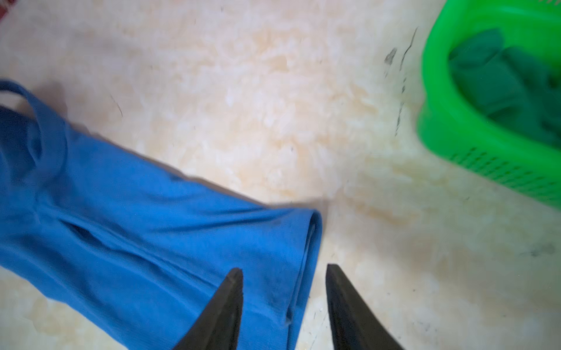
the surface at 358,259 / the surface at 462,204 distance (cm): 11
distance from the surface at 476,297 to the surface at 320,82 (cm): 26
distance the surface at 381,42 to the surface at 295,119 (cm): 15
